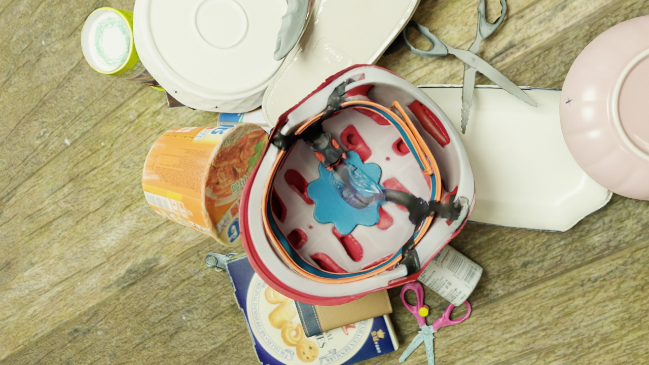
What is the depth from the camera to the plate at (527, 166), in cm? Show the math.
Edge pixels: (418, 86), (610, 198)
True size across the view ≈ 26.3 cm
Size in the image = √((610 - 418)² + (198 - 86)²) = 222 px
Focal length ≈ 470 px
Depth = focal length × true size / size in the image = 470 × 26.3 / 222 = 55.7 cm
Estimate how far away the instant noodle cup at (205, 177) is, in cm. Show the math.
Edge pixels: (145, 160), (259, 160)
True size across the view ≈ 14.2 cm
Size in the image = 259 - 145 = 114 px
Depth = focal length × true size / size in the image = 470 × 14.2 / 114 = 58.5 cm
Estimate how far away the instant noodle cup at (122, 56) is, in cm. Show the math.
Edge pixels: (92, 12), (162, 90)
True size across the view ≈ 14.2 cm
Size in the image = √((162 - 92)² + (90 - 12)²) = 105 px
Depth = focal length × true size / size in the image = 470 × 14.2 / 105 = 63.6 cm
